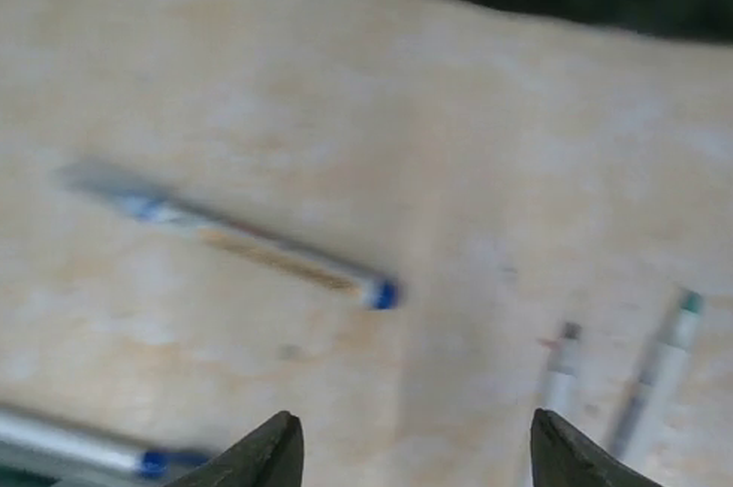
### The pen @ (563, 362) left of the gripper?
no

### What's the remaining forward stroke to the pen @ (563, 362)? Tell me briefly.
Roughly 60 mm.

